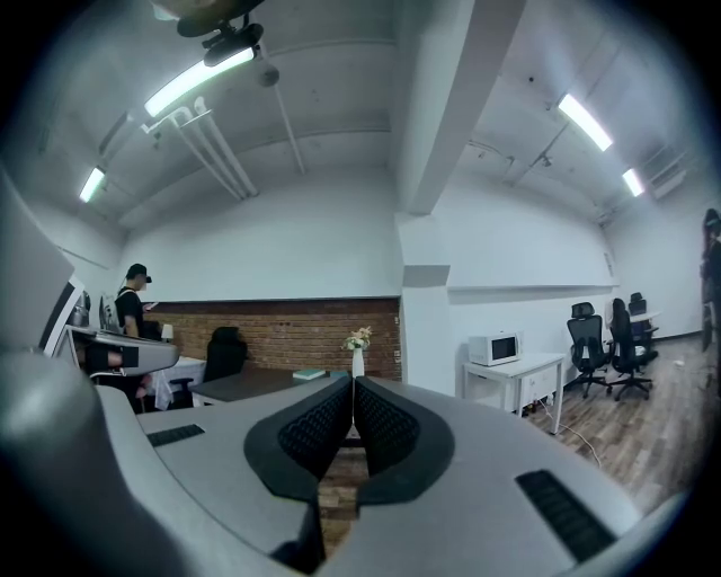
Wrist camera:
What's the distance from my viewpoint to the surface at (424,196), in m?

1.206 m

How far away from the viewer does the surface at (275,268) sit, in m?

1.517 m

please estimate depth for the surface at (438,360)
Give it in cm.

126.8 cm

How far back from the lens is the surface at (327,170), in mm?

1789 mm

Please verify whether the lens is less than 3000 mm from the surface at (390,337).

Yes

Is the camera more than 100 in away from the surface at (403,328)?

No

